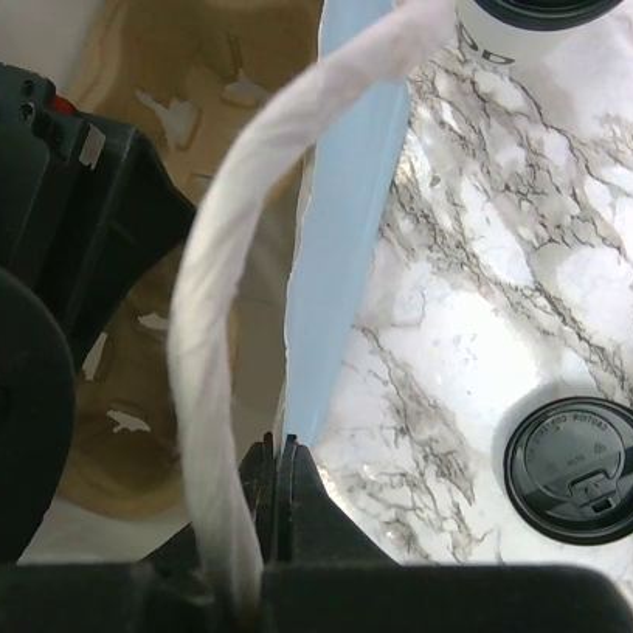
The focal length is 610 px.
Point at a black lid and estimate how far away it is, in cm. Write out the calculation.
Pixel: (585, 461)
Endpoints: (585, 397), (585, 543)
Size in pixels = 543 - 397 = 146 px
Actual size ≈ 9.0 cm
Distance from the camera = focal length * actual size / size in pixels = 610 * 9.0 / 146 = 37.6 cm
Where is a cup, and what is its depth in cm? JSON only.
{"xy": [529, 24], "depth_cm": 25.6}
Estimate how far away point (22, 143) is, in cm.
13.2
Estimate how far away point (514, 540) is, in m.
0.41
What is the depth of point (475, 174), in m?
0.37
